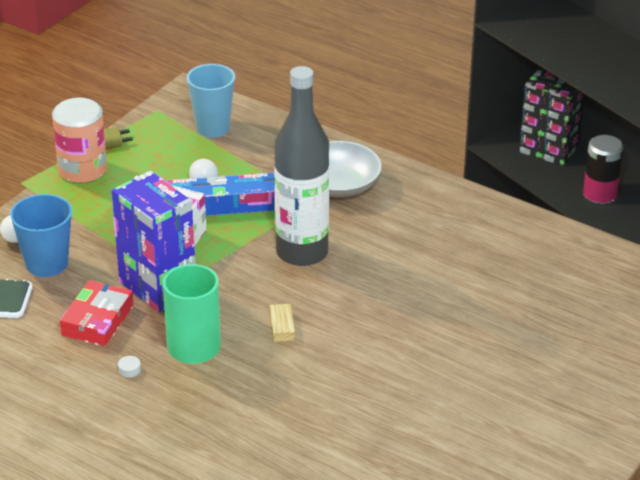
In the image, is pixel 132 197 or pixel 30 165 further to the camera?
pixel 30 165

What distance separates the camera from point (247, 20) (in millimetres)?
4562

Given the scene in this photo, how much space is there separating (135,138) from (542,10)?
1.040m

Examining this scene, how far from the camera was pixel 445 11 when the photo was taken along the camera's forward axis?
4.602 m

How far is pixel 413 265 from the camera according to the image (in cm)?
253.3

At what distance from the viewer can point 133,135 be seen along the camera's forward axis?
9.144 feet

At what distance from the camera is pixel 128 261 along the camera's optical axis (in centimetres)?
245.1

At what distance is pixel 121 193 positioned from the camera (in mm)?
2393

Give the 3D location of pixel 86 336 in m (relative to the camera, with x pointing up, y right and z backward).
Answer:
(-0.130, -0.314, -2.393)

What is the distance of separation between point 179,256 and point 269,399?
24.8 centimetres

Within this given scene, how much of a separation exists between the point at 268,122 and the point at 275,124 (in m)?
0.013

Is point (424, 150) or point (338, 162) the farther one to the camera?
point (424, 150)

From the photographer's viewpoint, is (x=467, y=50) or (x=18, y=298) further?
(x=467, y=50)

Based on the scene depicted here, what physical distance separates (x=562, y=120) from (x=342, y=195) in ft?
3.235

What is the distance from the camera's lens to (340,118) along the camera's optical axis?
421.0 centimetres

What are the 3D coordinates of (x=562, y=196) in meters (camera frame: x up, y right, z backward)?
(0.085, 0.474, -3.474)

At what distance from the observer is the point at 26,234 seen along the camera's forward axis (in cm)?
245.2
